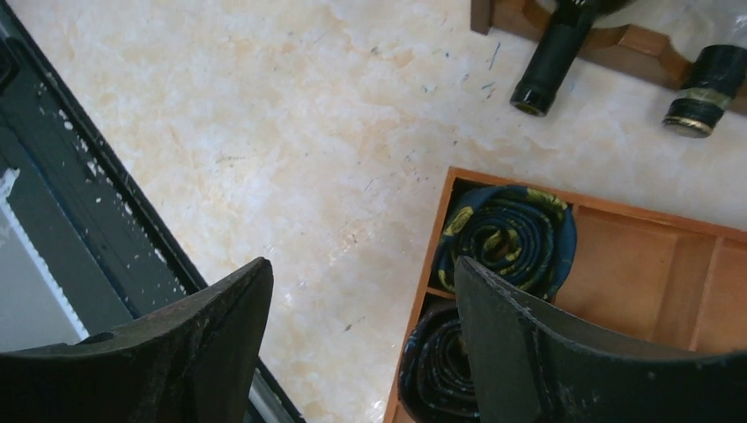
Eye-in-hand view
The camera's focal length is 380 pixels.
Q1. Relative to the camera, where is the wine bottle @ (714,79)? Axes are x right, y down, z forward; units are centimetres.
A1. (21.5, -8.5, 23.8)

